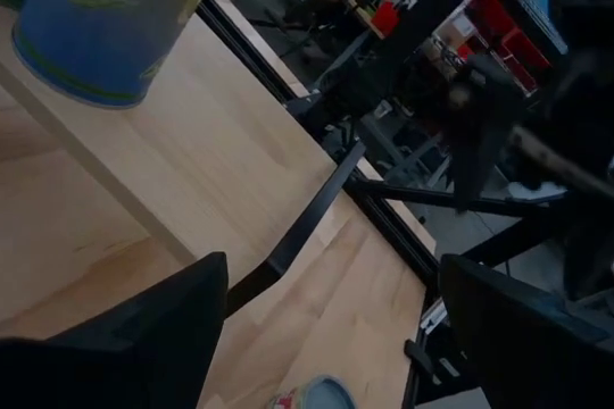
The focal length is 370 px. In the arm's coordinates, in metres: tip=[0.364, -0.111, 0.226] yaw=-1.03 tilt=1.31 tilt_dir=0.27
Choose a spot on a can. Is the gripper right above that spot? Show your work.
Can: at (92, 44)
Where the gripper would land: below the image
Gap right in the image ≈ -0.100 m
Gap up in the image ≈ 0.103 m
Image right, in the arm's axes = (cos(yaw), sin(yaw)) = (cos(-1.03), sin(-1.03)) = (0.515, -0.857)
Image up, in the arm's axes = (-sin(yaw), cos(yaw)) = (0.857, 0.515)
Move = gap right * image right + gap up * image up = -0.100 * (0.515, -0.857) + 0.103 * (0.857, 0.515) = (0.037, 0.139) m
New position = tip + move = (0.364, -0.111) + (0.037, 0.139) = (0.401, 0.028) m
Distance to move = sqrt(0.037^2 + 0.139^2) = 0.144 m
Lined up (within 0.02 m)? 0.144 >= 0.02, so no
